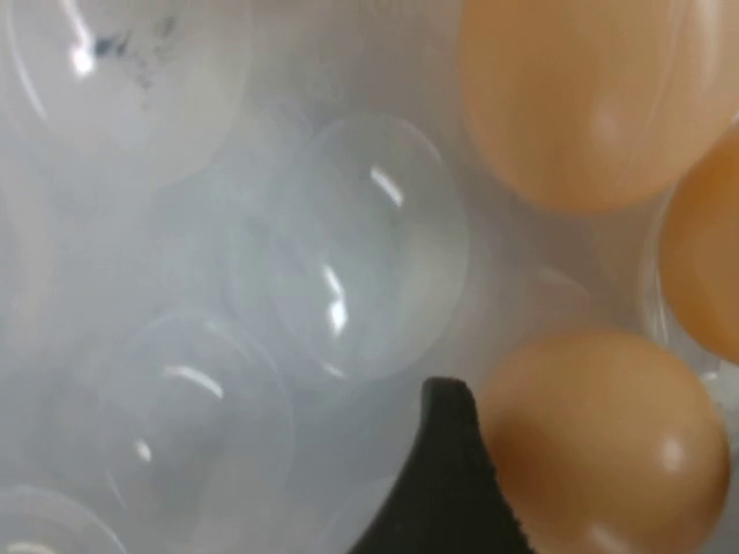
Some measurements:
Q1. How far is the surface at (215, 299) from the egg seen at (601, 443), in mm?
A1. approx 77 mm

Q2. How much farther off is the surface at (104, 526) than the egg seen at (601, 443), in mm?
A2. My estimate is 41 mm.

Q3. How far from the surface at (57, 416) is the surface at (104, 526), in mm?
A3. About 27 mm, straight-line.

Q4. Give me the direct distance from the surface at (304, 387) to the surface at (319, 96). (Unit: mm)
A4. Close to 59 mm.

Q5. Compare the surface at (579, 24) with the surface at (304, 387): which one is closer to the camera?
A5. The surface at (579, 24) is closer to the camera.

